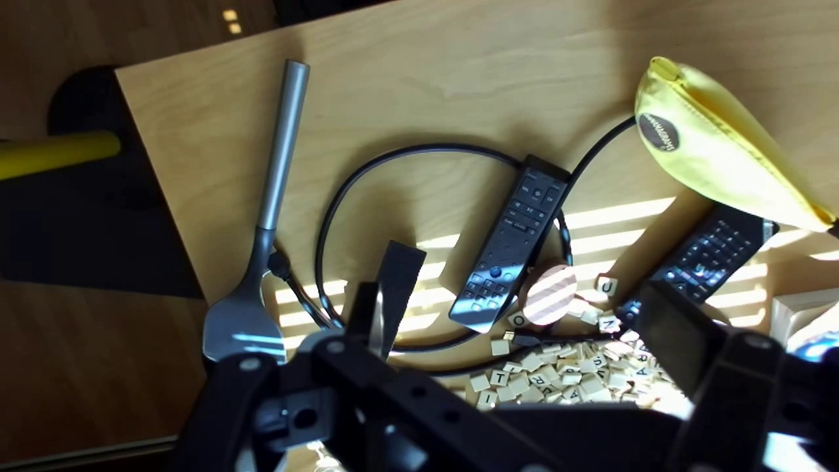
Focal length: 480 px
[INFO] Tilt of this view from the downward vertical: 18 degrees
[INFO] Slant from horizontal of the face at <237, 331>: 5 degrees
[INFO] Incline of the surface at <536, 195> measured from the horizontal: 1 degree
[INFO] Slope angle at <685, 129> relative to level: 64 degrees
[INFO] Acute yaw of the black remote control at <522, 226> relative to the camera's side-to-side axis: 67 degrees
